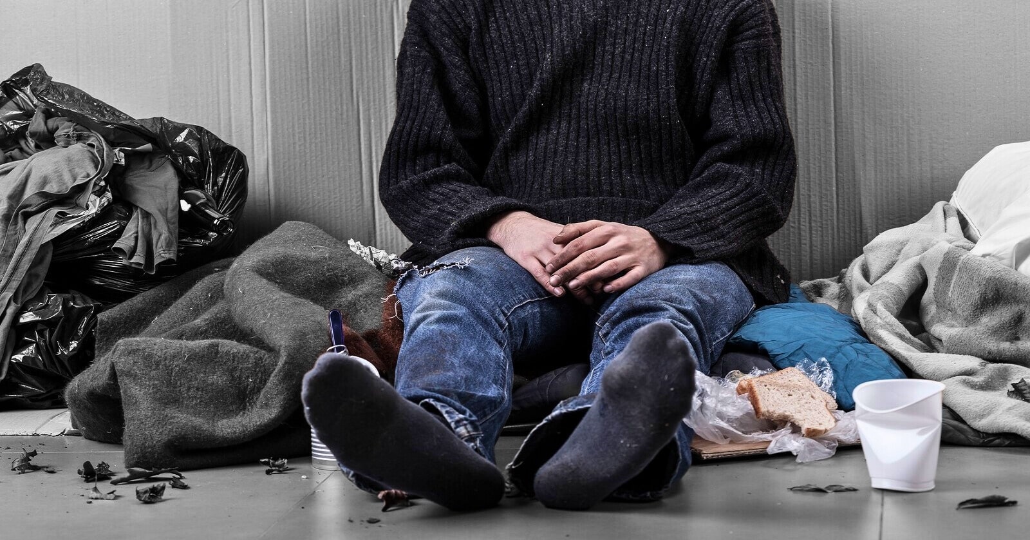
What size is the white plastic cup at (317, 445) along its longest edge?
A) 0.04 m
B) 0.10 m
C) 0.06 m
D) 0.17 m

D) 0.17 m

Tell me the actual length of the slice of bread at (790, 400).
A) 0.15 m
B) 0.24 m

A) 0.15 m

What is the distance between the camera and the slice of bread at (790, 400)?
A) 3.11 m
B) 2.05 m

B) 2.05 m

The clear plastic wrap is how far from the camera?
A) 1.09 m
B) 2.09 m

B) 2.09 m

How far off is the gray wool blanket at (230, 352) from whoever took this picture?
A) 4.18 m
B) 8.14 m
C) 2.15 m

C) 2.15 m

